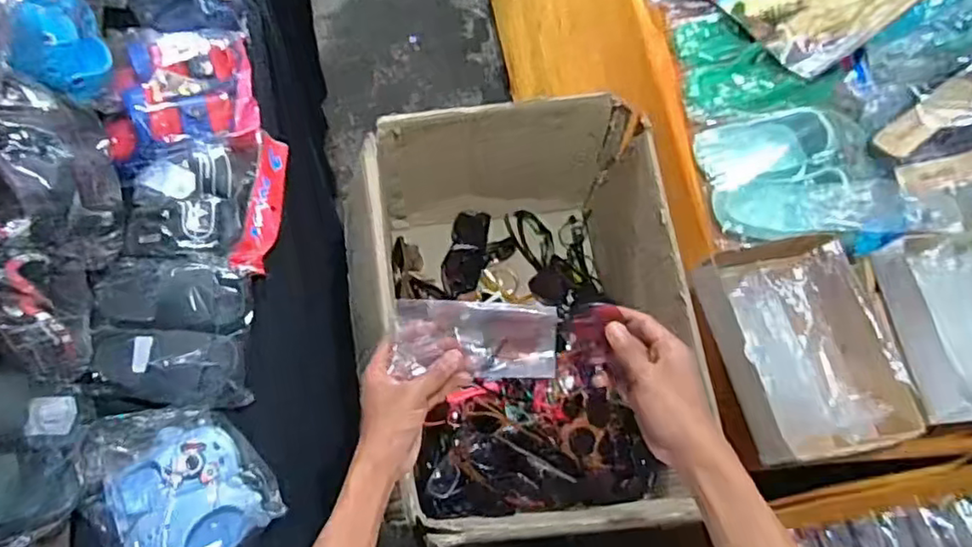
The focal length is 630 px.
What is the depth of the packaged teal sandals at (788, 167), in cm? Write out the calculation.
Edge pixels: (702, 177), (895, 178)
Actual size ≈ 24.2 cm
Apparent size = √((895 - 702)² + (178 - 177)²) = 193 px
Depth = focal length · actual size / apparent size = 630 · 24.2 / 193 = 79.0 cm
